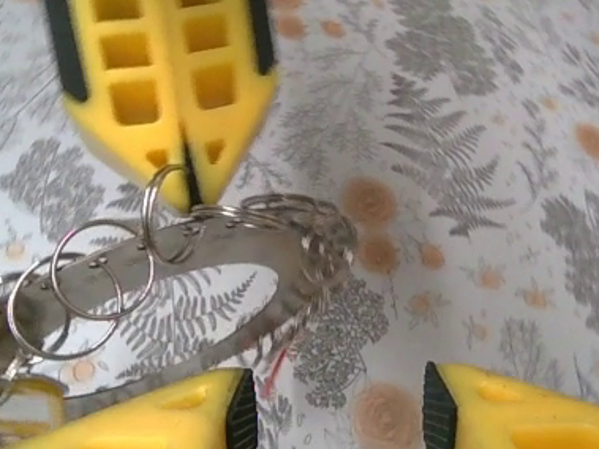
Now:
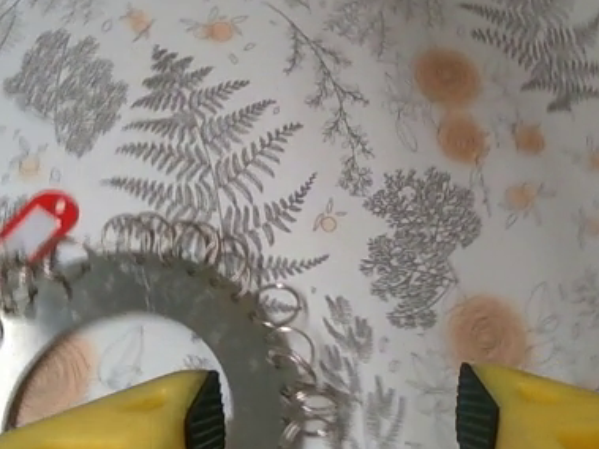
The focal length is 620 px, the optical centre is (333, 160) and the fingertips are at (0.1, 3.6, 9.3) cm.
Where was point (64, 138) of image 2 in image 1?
[47, 228]
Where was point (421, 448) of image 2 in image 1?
out of view
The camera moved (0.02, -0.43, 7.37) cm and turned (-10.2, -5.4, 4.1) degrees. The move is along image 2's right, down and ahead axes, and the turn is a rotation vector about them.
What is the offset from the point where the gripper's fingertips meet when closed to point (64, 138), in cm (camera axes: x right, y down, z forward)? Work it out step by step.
Match in image 1: (47, 228)
Lens distortion: small
Corrected for the turn = (47, 228) rotated by (10.2, 5.4, -4.1) degrees = (118, 134)
Disparity in x = 118 − 64 = 54 px
Pixels from centre = 118 − 333 = -215 px
Depth = (focal length × move right − pixels from centre × move ahead) ÷ disparity = (620 × 0.02 − (-215) × 7.37) ÷ 54 = (12.4 − (-1584.55)) ÷ 54 = 1596.95 ÷ 54 = 29.6 cm
Right of the camera ≈ -13.0 cm
Down from the camera ≈ -1.1 cm
From the fingertips = (right, down, depth) − fingertips = (-13.0, -1.1, 29.6) − (0.1, 3.6, 9.3) = (-13.1, -4.7, 20.3) cm
Between the fingers? no
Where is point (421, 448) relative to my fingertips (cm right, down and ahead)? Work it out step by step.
Match in image 1: out of view, so can't triangulate
Estimated depth ≈ 26.0 cm
Right of the camera = (x − centre x) × depth ÷ focal length = (421 − 333) × 26.0 ÷ 620 = 3.7 cm
Down from the camera = (y − centre y) × depth ÷ focal length = (448 − 160) × 26.0 ÷ 620 = 12.1 cm
From the fingertips = (right, down, depth) − fingertips = (3.7, 12.1, 26.0) − (0.1, 3.6, 9.3) = (3.6, 8.5, 16.7) cm
Between the fingers? no
